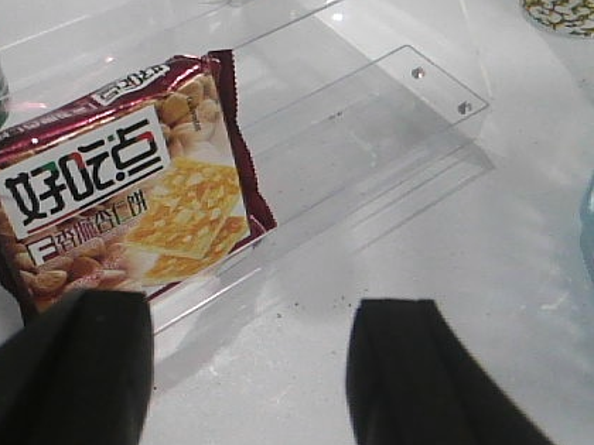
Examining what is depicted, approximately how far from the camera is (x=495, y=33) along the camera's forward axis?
550mm

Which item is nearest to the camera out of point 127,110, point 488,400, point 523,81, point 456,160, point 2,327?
point 488,400

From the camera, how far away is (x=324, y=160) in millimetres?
462

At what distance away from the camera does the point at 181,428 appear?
348mm

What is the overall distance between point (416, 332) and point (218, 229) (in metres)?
0.270

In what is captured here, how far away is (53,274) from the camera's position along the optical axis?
1.050 feet

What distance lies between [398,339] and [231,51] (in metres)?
0.257

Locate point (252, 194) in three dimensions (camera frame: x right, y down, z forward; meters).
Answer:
(-0.024, -0.015, 0.380)

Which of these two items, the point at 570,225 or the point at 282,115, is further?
the point at 282,115

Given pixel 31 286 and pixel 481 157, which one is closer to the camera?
pixel 31 286

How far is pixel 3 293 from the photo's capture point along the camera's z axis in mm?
383

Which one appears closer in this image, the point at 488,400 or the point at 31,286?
the point at 488,400

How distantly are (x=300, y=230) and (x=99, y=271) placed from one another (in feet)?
0.443

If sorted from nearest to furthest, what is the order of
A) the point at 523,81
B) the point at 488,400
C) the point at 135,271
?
the point at 488,400 → the point at 135,271 → the point at 523,81

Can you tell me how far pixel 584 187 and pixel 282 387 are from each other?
23.8 cm

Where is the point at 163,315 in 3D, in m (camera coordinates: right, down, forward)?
(-0.074, 0.051, 0.384)

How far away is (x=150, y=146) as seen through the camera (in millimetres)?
321

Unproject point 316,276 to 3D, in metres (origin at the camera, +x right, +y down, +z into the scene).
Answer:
(0.011, 0.031, 0.406)

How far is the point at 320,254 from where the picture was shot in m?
0.416

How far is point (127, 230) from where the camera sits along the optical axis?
33.4 centimetres

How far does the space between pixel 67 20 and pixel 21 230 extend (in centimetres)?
29.3

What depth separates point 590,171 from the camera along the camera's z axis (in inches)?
18.33

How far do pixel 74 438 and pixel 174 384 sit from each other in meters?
0.285
